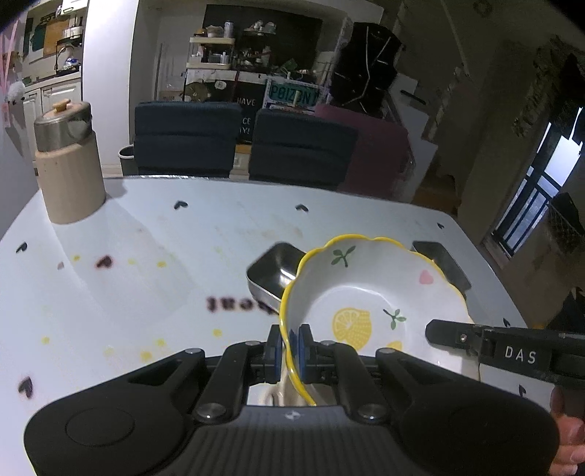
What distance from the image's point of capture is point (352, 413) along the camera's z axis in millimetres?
64

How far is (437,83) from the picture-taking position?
5.528ft

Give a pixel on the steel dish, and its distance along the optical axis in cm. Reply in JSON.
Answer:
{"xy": [274, 271], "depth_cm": 43.1}

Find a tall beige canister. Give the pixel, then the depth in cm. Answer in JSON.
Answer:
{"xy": [69, 171], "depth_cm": 35.4}

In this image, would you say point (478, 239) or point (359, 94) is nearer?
point (359, 94)

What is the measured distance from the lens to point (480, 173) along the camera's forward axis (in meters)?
2.266

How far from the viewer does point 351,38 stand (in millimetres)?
1409

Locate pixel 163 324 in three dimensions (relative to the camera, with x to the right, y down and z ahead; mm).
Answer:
(-171, 77, 334)

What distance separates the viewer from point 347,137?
3.157 feet

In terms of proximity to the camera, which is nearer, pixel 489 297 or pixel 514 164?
pixel 489 297

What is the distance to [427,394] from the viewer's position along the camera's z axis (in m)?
0.067

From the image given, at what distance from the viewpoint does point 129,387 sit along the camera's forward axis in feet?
0.222

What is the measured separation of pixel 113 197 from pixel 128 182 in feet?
0.223

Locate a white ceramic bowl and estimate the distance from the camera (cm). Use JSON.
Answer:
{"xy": [365, 289], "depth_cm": 22.3}

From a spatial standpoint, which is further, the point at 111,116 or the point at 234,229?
the point at 111,116

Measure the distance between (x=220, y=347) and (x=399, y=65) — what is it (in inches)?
89.95

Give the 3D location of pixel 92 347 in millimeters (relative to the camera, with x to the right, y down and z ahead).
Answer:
(-260, 105, 278)

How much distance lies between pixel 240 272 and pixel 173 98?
2317 mm

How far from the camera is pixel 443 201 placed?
8.508 feet

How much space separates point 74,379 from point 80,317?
0.096m
